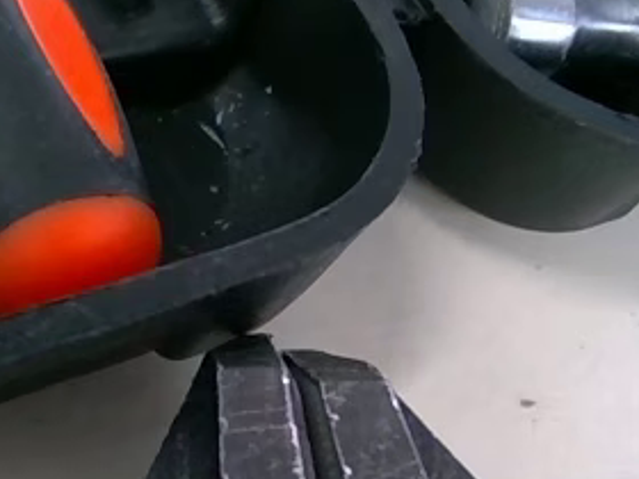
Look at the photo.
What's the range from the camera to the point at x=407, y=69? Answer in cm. approx. 11.2cm
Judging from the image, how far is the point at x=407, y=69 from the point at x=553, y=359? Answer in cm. approx. 5.0cm
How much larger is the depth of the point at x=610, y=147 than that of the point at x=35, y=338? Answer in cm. approx. 4.6cm
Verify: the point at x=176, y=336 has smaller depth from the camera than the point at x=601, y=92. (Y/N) Y
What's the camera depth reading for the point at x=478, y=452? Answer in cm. approx. 12.2cm
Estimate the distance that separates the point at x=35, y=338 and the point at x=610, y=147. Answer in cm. approx. 8.0cm
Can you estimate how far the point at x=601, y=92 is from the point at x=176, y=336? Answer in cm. approx. 8.7cm
